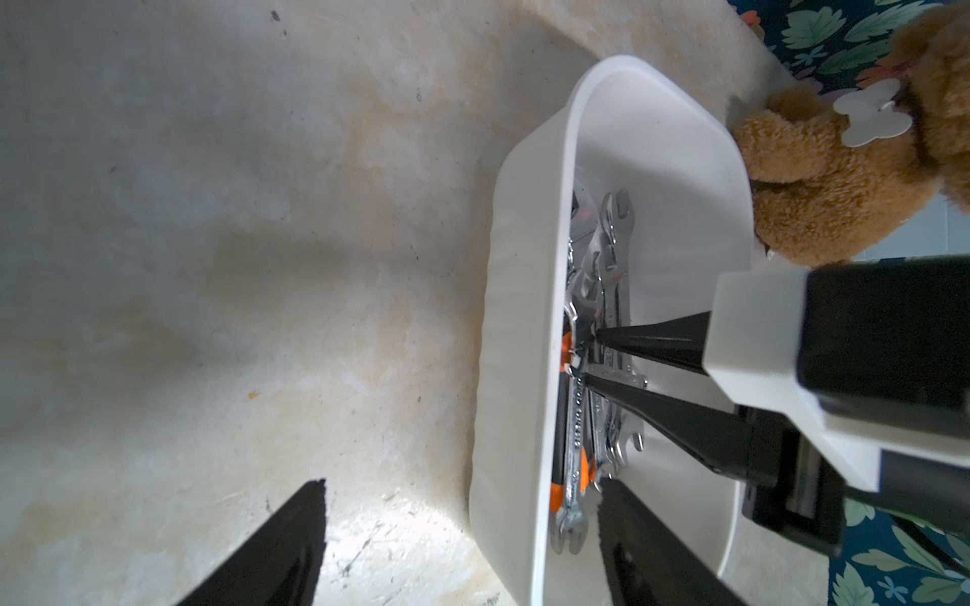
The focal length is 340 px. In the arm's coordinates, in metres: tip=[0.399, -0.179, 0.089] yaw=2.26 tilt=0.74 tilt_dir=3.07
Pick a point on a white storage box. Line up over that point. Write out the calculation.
White storage box: pixel (631, 133)
Going straight down, the gripper lands at: (391, 426)
Offset right in the picture ≈ 0.114 m
Offset up in the picture ≈ 0.138 m
Picture right, in the arm's axes = (cos(yaw), sin(yaw)) = (cos(2.26), sin(2.26)) = (-0.636, 0.772)
Picture up, in the arm's axes = (-sin(yaw), cos(yaw)) = (-0.772, -0.636)
Move = offset right · picture right + offset up · picture up = 0.114 · (-0.636, 0.772) + 0.138 · (-0.772, -0.636) = (-0.179, 0.000) m
Target = tip + move = (0.399, -0.179) + (-0.179, 0.000) = (0.220, -0.179) m
Distance to move = √((-0.179)² + 0.000²) = 0.179 m
Lined up before the move (within 0.02 m)? 0.179 ≥ 0.02, so no
